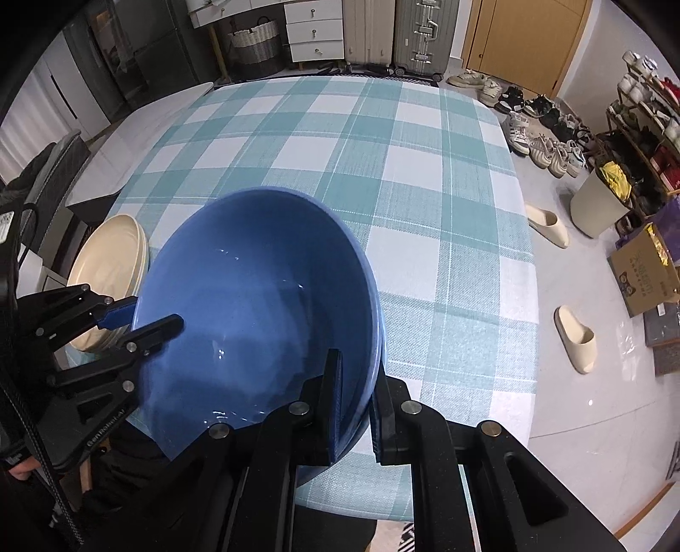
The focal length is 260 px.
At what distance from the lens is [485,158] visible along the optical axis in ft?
1.05

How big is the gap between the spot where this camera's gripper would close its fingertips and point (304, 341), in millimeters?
57

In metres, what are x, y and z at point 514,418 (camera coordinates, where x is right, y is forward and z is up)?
(0.163, 0.200, -0.123)

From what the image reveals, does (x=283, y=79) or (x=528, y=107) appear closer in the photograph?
(x=283, y=79)

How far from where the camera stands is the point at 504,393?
211 millimetres

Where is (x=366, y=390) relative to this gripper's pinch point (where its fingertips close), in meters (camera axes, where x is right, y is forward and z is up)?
(0.005, -0.036, 0.001)

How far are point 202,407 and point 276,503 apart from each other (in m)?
0.14

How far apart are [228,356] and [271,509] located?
15.8 cm

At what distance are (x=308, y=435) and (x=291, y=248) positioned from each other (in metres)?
0.12

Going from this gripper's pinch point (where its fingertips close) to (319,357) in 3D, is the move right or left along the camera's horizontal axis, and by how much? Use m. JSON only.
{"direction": "left", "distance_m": 0.022}

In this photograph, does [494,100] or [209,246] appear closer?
[209,246]

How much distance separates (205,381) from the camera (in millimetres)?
161

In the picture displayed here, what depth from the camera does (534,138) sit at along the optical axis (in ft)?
2.88

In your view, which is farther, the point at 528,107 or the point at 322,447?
the point at 528,107

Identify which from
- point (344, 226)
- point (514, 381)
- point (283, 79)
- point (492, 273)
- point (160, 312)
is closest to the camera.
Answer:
point (344, 226)

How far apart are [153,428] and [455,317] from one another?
26.3 centimetres

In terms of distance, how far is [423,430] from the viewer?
0.217 feet

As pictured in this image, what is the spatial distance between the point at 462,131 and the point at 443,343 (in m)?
0.35

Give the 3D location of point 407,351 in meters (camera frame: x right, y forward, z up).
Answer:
(0.052, 0.230, -0.052)

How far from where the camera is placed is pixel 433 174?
0.30m

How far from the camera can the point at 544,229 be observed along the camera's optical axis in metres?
0.76

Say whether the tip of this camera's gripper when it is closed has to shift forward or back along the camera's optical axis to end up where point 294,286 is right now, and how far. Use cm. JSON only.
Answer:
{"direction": "forward", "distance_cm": 5.1}

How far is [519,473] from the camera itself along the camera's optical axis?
0.158 ft

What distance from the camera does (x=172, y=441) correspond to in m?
0.11

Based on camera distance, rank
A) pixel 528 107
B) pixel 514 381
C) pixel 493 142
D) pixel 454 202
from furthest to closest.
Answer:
pixel 528 107 → pixel 493 142 → pixel 454 202 → pixel 514 381

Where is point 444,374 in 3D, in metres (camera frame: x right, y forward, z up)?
(0.086, 0.221, -0.073)

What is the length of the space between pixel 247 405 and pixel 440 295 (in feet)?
0.65
